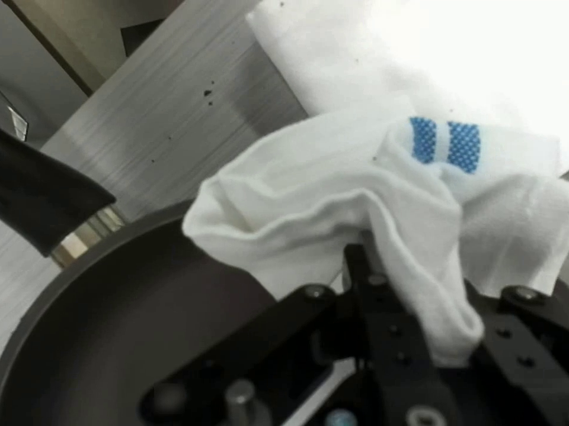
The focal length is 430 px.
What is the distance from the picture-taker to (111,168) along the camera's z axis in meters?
0.251

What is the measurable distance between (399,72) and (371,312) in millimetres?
129

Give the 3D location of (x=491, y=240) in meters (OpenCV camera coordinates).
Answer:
(0.075, 0.010, 0.154)

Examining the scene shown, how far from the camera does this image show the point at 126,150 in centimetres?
24.8

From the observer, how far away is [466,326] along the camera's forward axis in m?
0.102

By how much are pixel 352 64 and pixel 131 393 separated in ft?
0.707

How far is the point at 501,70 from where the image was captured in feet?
0.622

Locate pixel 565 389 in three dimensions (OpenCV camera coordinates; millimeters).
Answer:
(51, 32, 77)

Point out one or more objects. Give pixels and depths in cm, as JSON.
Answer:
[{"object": "towel", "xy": [306, 171], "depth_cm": 16.8}]

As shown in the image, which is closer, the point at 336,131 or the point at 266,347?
the point at 266,347

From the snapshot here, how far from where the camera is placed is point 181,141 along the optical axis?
0.242 metres

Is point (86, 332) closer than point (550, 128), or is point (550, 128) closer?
point (550, 128)

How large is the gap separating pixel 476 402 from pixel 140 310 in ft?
0.642

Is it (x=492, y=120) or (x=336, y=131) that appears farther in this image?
(x=492, y=120)

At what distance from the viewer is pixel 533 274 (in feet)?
0.509

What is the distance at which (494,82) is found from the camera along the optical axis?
19.0 centimetres

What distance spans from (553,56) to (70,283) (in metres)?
0.241

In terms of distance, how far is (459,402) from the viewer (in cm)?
8.5
